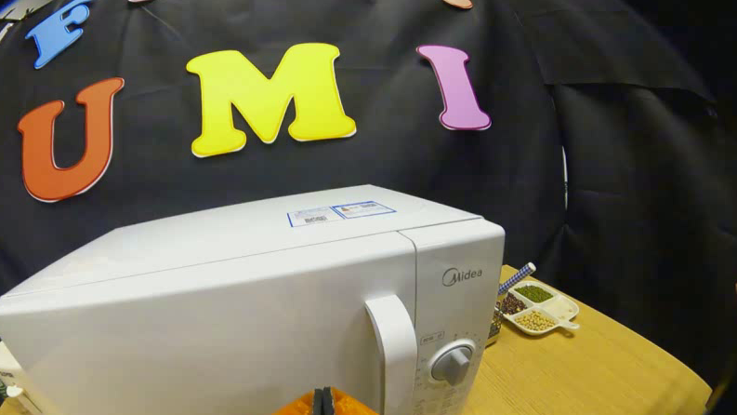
Looking at this photo, what's the depth of the curved white handle @ (391, 368)?
A: 5 in
B: 9 in
C: 3 in
A: 5 in
Find the distance between the point at (239, 381) and the camera.
A: 19 in
B: 3 in
C: 5 in
D: 10 in
C: 5 in
Report the point-to-point distance between the point at (451, 159) and the curved white handle @ (391, 368).
A: 76 in
B: 130 in
C: 26 in
D: 44 in
C: 26 in
Now find how far the point at (465, 208) is from the round grey dial @ (454, 364).
A: 40 in
B: 23 in
B: 23 in
Does the camera see the point at (451, 159) from a shorter distance than the round grey dial @ (454, 364)?
A: Yes
B: No
B: No
The point at (478, 248) is how far from the point at (514, 249)?
A: 6 in
B: 28 in
C: 13 in
D: 3 in
B: 28 in
I'm checking: the point at (458, 277) further than 5 in from the camera?
A: Yes
B: No
A: Yes
Looking at this photo, what's the depth of the point at (478, 248)?
A: 1 in
B: 7 in
C: 4 in
D: 2 in
B: 7 in
